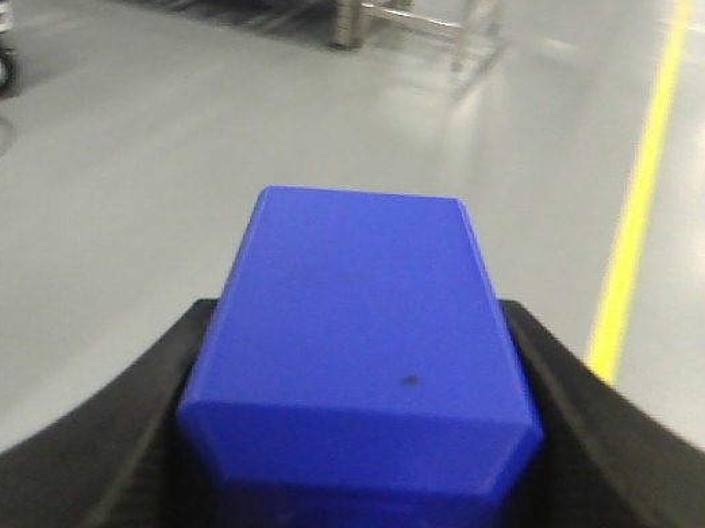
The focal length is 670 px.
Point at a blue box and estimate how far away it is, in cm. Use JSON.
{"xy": [355, 396], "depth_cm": 8.8}
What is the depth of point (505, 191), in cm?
206.7
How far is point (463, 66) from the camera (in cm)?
289.9
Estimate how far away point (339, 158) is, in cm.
215.4
